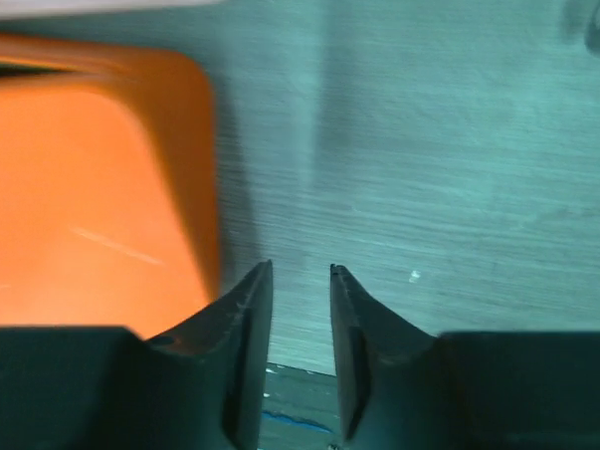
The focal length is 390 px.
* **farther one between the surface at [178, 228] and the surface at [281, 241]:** The surface at [281, 241]
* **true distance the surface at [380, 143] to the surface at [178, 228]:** 0.104 metres
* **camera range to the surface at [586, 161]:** 0.176 metres
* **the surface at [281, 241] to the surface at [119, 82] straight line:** 0.122 metres
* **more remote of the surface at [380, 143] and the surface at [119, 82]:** The surface at [380, 143]
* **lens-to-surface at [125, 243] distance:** 0.173 metres
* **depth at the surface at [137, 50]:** 0.187 metres
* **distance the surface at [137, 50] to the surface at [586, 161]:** 0.218 metres
